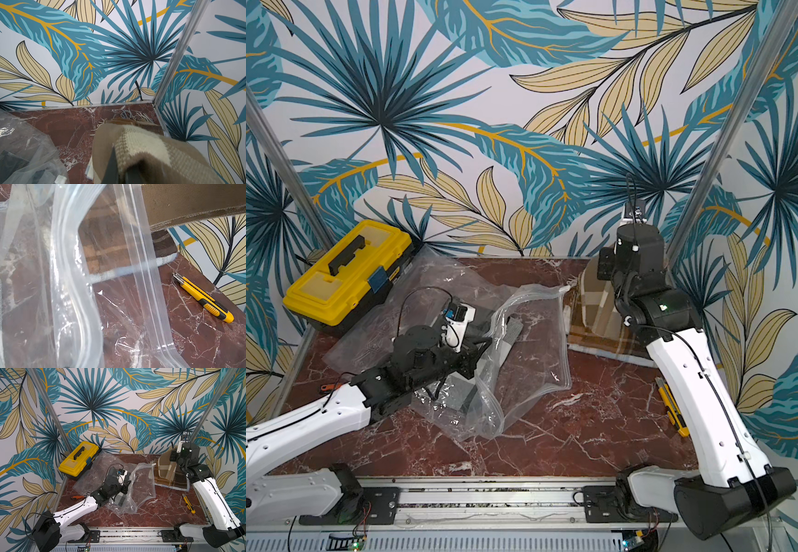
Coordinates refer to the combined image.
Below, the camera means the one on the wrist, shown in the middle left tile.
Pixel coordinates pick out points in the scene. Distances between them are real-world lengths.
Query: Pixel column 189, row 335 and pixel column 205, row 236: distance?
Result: Somewhere around 0.313 m.
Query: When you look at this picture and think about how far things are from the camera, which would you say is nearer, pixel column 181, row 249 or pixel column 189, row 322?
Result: I'd say pixel column 189, row 322.
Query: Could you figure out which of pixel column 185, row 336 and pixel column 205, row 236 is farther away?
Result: Pixel column 205, row 236, it's more distant.
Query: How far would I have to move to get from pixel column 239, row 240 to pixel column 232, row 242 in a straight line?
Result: Roughly 0.014 m.
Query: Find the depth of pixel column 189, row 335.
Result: Approximately 0.489 m.
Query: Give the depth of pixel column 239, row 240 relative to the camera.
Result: Pixel column 239, row 240 sits about 0.642 m away.
